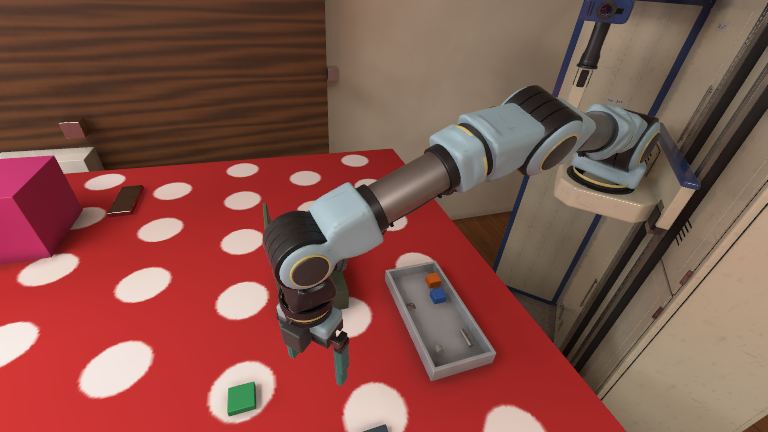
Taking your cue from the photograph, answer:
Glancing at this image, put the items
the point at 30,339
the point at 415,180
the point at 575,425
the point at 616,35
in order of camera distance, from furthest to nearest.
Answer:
the point at 616,35 > the point at 30,339 > the point at 575,425 > the point at 415,180

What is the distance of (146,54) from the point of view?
4.113 ft

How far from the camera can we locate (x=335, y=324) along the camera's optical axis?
441 millimetres

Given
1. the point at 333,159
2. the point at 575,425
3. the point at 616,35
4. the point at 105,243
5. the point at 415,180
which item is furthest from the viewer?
the point at 333,159

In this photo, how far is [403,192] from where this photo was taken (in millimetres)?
384

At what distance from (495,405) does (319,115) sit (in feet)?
4.465

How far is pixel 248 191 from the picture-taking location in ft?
3.839

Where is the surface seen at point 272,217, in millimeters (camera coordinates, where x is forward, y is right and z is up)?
(1056, -347, -5)

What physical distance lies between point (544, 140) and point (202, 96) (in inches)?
55.23

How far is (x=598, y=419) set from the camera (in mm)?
617

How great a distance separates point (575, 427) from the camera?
23.76 inches

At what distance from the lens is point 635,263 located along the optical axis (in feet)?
2.625

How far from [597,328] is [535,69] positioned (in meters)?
1.619

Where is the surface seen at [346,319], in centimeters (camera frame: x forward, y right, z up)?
(76.1, -8.4, -23.2)

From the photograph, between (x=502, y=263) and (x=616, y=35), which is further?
(x=502, y=263)

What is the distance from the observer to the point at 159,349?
672 millimetres

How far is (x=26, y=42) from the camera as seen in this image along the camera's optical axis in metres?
1.134

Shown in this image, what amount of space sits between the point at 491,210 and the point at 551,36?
1.175 metres

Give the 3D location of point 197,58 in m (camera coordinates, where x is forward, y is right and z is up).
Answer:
(1.310, -0.721, 0.609)

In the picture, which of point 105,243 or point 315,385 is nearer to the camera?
point 315,385

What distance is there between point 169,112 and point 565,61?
151.2 cm

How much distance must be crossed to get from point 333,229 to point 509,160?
0.772 feet

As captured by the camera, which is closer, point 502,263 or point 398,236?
point 398,236
